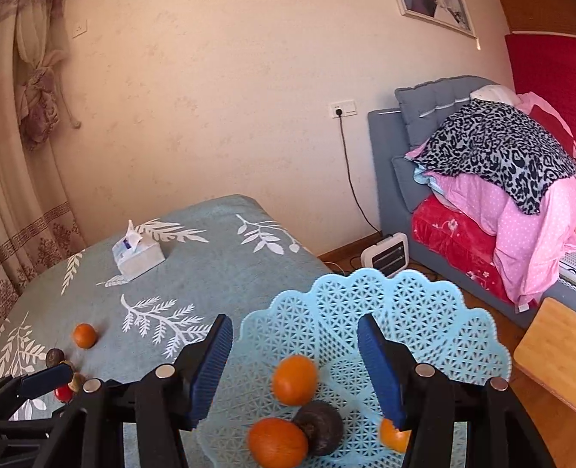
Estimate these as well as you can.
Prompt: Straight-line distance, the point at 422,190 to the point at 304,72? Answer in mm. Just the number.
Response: 909

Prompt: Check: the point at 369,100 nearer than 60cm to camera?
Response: no

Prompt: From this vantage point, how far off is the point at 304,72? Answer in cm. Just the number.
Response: 123.9

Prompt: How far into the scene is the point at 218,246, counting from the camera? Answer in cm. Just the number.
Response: 48.9

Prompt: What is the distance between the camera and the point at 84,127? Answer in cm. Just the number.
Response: 92.5

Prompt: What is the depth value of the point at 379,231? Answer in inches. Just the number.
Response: 67.7

